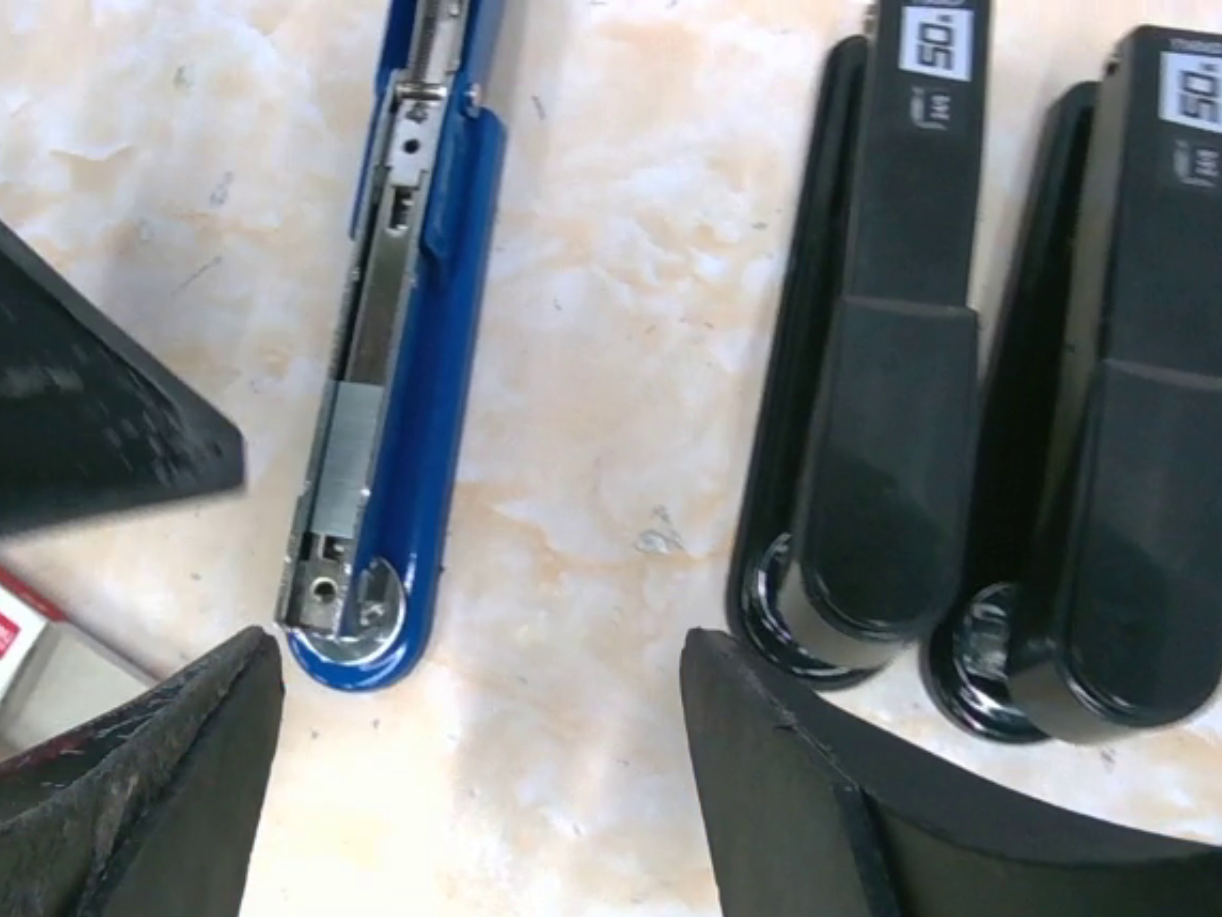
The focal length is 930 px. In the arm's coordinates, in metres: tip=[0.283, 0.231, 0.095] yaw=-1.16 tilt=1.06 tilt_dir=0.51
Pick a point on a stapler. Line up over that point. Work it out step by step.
Stapler: at (368, 529)
Going straight down, the gripper lands at: (551, 661)
Offset right in the image ≈ -0.038 m
Offset up in the image ≈ 0.030 m
Image right, in the arm's axes = (cos(yaw), sin(yaw)) = (cos(-1.16), sin(-1.16)) = (0.399, -0.917)
Image up, in the arm's axes = (-sin(yaw), cos(yaw)) = (0.917, 0.399)
Move = offset right * image right + offset up * image up = -0.038 * (0.399, -0.917) + 0.030 * (0.917, 0.399) = (0.012, 0.047) m
Target = tip + move = (0.283, 0.231) + (0.012, 0.047) = (0.295, 0.278) m
Length of the move = sqrt(0.012^2 + 0.047^2) = 0.049 m
Already lined up (within 0.02 m)? 0.049 >= 0.02, so no
